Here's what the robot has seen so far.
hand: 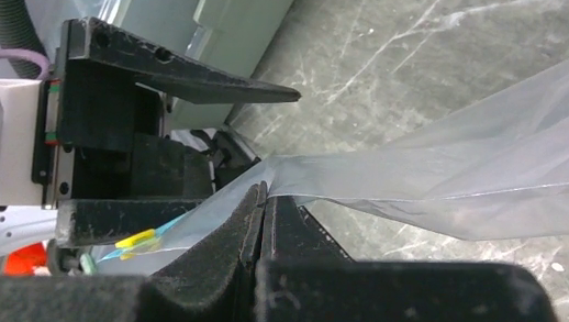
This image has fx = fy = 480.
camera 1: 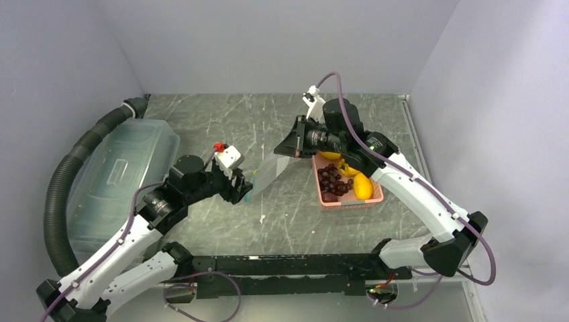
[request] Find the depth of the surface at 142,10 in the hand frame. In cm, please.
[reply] 49.2
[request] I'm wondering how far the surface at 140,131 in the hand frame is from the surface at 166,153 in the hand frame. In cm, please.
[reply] 1.9
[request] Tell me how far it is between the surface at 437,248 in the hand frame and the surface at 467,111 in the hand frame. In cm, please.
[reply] 13.0
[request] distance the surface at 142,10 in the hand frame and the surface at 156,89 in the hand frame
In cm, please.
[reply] 26.8
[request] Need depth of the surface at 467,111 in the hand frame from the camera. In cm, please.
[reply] 42.9
